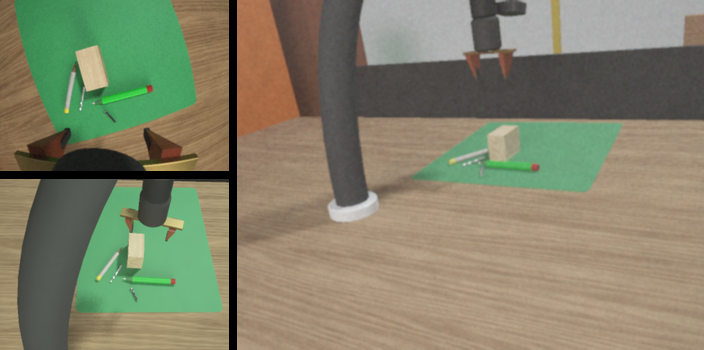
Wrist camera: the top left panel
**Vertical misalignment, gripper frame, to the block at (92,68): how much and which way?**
55 mm up.

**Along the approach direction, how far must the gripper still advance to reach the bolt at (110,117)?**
Roughly 180 mm.

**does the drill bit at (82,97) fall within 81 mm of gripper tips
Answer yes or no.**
No.

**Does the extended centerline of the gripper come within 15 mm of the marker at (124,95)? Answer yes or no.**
No.

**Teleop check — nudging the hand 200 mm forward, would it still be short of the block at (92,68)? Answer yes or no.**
No.

